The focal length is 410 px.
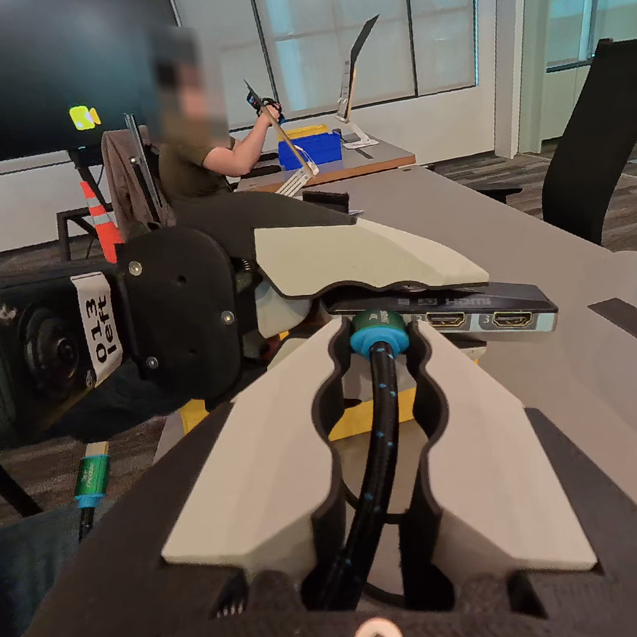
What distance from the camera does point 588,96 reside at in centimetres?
113.9

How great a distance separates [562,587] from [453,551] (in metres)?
0.02

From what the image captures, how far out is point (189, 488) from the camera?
74mm

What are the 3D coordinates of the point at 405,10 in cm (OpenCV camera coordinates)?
(94.3, -312.8, 453.0)

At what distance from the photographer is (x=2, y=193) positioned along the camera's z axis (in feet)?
14.86

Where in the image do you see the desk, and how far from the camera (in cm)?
(630, 383), 38.7 cm

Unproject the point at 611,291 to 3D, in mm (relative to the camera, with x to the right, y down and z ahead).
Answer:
(428, -39, 552)

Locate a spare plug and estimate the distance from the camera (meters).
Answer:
[90, 476], 0.236 meters

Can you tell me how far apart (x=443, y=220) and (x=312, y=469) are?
1.03 m

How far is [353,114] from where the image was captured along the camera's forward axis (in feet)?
15.70

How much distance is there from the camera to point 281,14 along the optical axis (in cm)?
449.0

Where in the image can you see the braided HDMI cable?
(377, 447)

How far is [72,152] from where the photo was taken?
3511mm

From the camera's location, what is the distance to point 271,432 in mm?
86

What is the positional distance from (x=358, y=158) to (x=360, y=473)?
5.979 ft

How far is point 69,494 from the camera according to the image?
1.48m

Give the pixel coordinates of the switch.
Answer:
(481, 306)

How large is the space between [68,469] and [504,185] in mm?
1883
